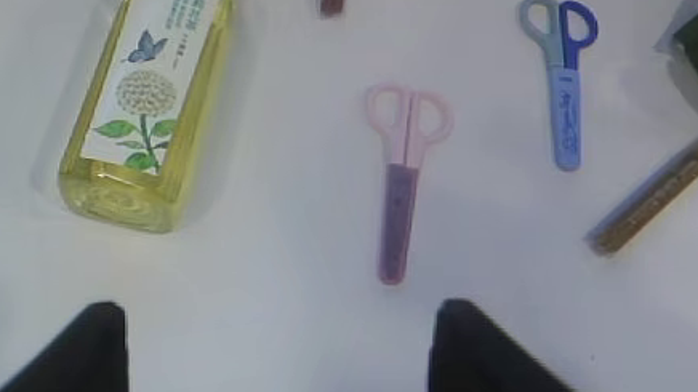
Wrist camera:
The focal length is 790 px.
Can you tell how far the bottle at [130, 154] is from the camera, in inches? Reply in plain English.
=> The distance between the lens and the bottle at [130, 154] is 14.4 inches.
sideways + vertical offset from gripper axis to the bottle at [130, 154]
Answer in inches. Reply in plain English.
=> The alignment correction needed for the bottle at [130, 154] in the gripper's frame is 2.6 inches to the left and 2.4 inches down.
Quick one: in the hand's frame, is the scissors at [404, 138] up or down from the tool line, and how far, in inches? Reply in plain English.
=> For the arm to point straight at the scissors at [404, 138], its up/down shift in the end effector's frame is 3.5 inches down.
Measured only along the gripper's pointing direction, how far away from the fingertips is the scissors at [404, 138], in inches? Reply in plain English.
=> Along the gripper's pointing direction, the scissors at [404, 138] lie ahead of the fingertips by 13.2 inches.
